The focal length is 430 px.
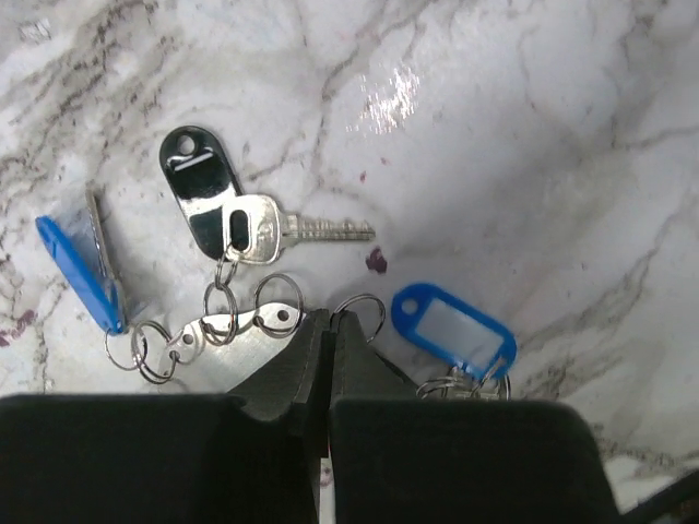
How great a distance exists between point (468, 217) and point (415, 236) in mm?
19

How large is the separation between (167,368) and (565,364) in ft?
0.495

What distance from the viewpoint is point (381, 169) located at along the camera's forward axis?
148 mm

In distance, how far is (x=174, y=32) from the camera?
0.143m

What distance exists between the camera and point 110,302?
0.155m

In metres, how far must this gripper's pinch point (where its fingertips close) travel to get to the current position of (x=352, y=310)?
0.011

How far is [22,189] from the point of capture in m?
0.156

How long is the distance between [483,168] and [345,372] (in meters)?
0.092

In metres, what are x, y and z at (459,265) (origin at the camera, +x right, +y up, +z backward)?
(0.038, 0.001, -0.153)

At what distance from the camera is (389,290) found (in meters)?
0.156

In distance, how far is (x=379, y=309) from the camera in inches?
6.18

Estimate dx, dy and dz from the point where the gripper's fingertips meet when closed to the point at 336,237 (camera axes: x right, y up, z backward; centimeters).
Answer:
(0.1, 2.9, -0.4)

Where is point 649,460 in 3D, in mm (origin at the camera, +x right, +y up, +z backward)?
(114, -74, -163)

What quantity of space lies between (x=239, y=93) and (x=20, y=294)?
0.115 meters

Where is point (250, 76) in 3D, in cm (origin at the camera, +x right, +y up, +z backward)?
(-3.5, 6.5, -14.5)

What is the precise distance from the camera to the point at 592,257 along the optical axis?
150 mm

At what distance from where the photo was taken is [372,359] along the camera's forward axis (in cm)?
9.7

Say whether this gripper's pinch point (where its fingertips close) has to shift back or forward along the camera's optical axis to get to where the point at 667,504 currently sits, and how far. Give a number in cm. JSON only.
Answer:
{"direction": "forward", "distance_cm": 2.0}

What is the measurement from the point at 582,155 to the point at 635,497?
0.440 ft

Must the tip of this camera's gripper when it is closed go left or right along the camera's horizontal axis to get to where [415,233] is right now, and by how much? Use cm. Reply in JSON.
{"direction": "right", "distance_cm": 2.9}

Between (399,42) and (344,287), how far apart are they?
8.5 centimetres

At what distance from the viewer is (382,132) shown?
14.6cm
